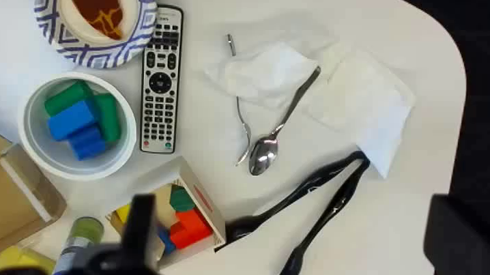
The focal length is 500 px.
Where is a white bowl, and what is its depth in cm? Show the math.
Location: (51, 153)
Endpoints: (41, 85), (115, 171)
Apparent size = sqrt((115 - 41)^2 + (171 - 85)^2) = 113 px
Real size ≈ 15.3 cm
Distance = focal length * real size / apparent size = 500 * 15.3 / 113 = 67.7 cm
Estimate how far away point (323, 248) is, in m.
0.83
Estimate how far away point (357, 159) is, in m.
0.74
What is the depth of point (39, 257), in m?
0.84
